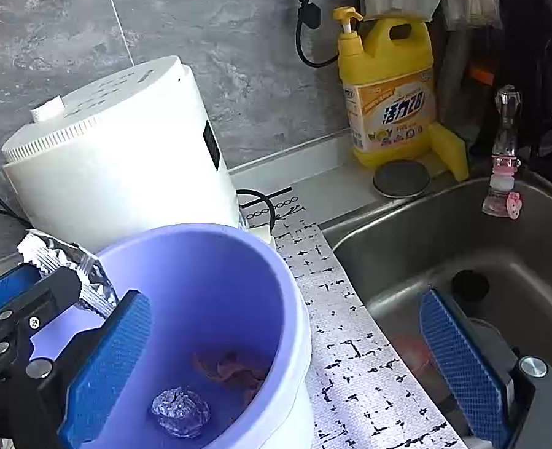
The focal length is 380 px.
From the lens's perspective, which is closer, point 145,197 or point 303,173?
point 145,197

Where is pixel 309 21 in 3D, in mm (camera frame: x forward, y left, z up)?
(443, -43, 264)

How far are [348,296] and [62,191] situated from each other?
30.3 cm

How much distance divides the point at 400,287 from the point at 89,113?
0.47 m

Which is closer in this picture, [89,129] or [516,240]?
[89,129]

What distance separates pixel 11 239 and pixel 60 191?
36.0cm

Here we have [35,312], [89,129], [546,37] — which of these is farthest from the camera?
[546,37]

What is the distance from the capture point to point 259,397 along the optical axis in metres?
0.15

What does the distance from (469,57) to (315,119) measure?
10.94 inches

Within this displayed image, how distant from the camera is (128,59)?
1.442ft

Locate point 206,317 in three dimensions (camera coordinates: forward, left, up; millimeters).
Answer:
(307, 58, -79)

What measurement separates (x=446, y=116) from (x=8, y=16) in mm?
667

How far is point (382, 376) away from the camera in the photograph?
313mm

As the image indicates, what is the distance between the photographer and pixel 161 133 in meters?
0.29

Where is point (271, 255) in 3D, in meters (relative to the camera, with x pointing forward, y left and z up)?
(0.225, 0.003, -0.019)

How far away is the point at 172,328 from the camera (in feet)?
1.03

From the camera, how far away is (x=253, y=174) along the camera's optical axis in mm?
574

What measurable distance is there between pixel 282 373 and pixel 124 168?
0.20m

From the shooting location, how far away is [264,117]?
1.759 ft

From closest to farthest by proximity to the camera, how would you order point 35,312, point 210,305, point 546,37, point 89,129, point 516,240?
point 35,312 → point 89,129 → point 210,305 → point 546,37 → point 516,240

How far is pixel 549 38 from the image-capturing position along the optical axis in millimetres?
383

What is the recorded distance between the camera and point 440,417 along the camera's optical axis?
0.26 metres

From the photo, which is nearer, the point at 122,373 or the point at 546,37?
the point at 122,373
